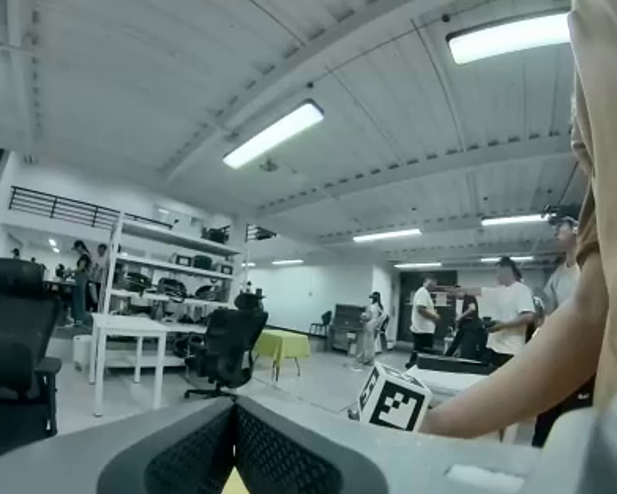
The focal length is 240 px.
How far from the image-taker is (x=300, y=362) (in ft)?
15.347

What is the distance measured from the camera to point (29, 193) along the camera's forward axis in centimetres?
355.8

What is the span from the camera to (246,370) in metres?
1.965

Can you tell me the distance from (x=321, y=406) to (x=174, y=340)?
2420mm

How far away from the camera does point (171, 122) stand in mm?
2307

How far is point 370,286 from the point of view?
5.671 meters

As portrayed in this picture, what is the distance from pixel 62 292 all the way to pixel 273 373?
15.468 feet

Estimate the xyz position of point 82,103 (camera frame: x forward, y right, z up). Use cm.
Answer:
(167.9, -232.7, 174.5)

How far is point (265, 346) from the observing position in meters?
3.446

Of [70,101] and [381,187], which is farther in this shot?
[381,187]

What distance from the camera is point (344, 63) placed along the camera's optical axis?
5.868ft

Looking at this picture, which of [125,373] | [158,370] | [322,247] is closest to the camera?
[158,370]

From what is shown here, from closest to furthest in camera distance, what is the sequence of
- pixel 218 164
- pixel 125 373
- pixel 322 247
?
pixel 125 373
pixel 218 164
pixel 322 247

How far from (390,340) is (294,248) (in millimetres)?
3537

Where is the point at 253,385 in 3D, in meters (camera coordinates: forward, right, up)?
(2.899, -0.680, -1.930)

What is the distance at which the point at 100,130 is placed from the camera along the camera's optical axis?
2.140 metres

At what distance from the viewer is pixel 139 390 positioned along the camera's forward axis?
1799 mm

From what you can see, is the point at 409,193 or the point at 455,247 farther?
the point at 455,247

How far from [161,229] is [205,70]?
6.392ft

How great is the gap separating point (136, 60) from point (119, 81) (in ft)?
1.153

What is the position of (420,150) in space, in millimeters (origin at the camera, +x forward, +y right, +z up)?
(2894, 1399, 1167)

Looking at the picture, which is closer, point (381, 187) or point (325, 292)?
point (381, 187)

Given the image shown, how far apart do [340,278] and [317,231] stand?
128.2 centimetres
